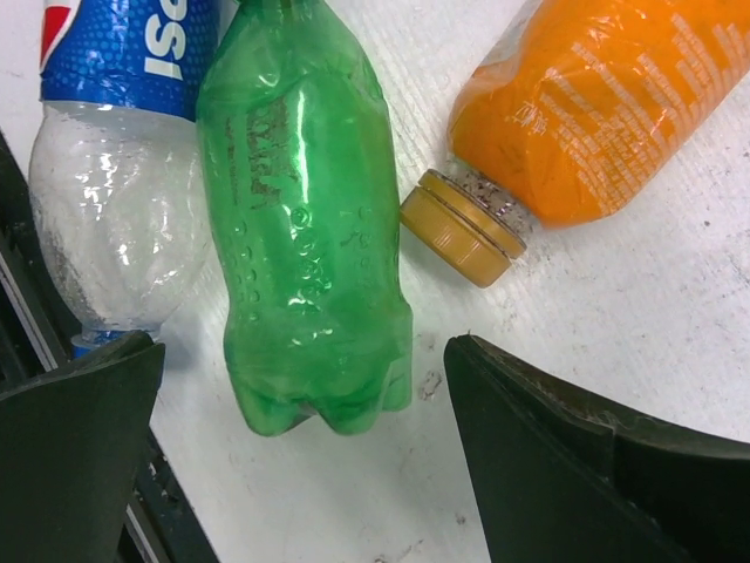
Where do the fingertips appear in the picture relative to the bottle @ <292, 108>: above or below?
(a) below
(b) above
a

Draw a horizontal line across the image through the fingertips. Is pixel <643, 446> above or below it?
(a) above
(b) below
b

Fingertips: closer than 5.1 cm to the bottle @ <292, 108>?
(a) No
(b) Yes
a

